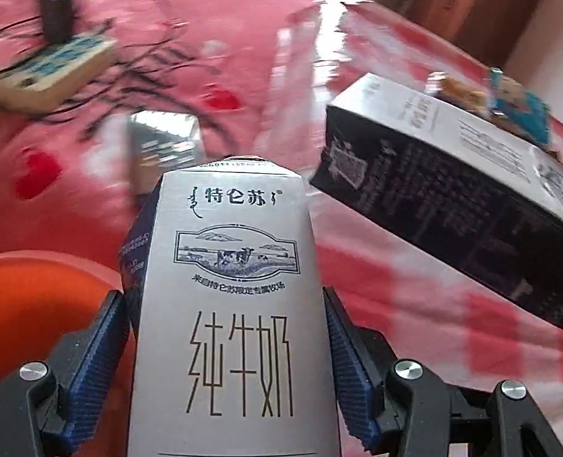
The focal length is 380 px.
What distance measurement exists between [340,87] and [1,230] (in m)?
0.32

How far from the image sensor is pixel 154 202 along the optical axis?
0.12 metres

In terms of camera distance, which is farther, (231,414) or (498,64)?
(498,64)

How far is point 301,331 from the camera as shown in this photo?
0.10 meters

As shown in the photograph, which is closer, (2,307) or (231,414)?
(231,414)

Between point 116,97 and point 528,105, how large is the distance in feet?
1.67

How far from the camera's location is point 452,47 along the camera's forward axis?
1.694 feet

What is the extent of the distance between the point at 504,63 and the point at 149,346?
6.431 ft

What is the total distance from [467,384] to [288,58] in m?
0.39

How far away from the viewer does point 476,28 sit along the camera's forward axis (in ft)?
4.52

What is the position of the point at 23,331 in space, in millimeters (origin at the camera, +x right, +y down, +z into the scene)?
(-193, 84, 233)

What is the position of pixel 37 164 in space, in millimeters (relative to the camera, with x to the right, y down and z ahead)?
(-210, -53, 275)

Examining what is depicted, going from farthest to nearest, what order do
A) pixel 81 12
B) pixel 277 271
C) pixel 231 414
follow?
1. pixel 81 12
2. pixel 277 271
3. pixel 231 414

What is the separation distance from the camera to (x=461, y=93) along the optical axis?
38.4 cm

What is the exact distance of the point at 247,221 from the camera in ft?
0.40

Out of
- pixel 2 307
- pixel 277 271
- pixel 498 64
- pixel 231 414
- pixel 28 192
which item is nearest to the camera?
pixel 231 414

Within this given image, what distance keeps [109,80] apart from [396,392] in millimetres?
443

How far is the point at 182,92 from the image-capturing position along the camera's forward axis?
414mm

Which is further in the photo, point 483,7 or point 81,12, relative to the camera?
point 483,7

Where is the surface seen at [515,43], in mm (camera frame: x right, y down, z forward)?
(1149, -822, 1377)

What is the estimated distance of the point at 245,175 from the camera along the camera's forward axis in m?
0.13

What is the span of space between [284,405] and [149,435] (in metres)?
0.03

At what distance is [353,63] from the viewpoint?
14.22 inches
